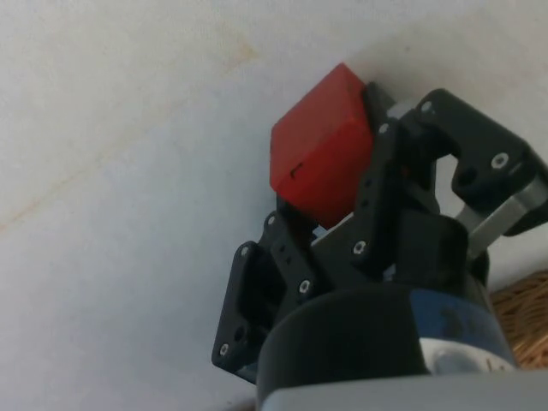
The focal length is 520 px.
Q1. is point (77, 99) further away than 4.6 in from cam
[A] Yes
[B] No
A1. [A]

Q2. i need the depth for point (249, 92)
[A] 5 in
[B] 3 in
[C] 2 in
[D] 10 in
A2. [D]

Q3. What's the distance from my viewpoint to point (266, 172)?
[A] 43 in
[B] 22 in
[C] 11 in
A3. [C]

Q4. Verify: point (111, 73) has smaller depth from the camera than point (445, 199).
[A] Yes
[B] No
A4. [A]

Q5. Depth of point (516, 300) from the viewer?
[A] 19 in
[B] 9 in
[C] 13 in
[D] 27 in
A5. [C]

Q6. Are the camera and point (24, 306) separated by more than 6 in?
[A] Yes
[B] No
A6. [A]

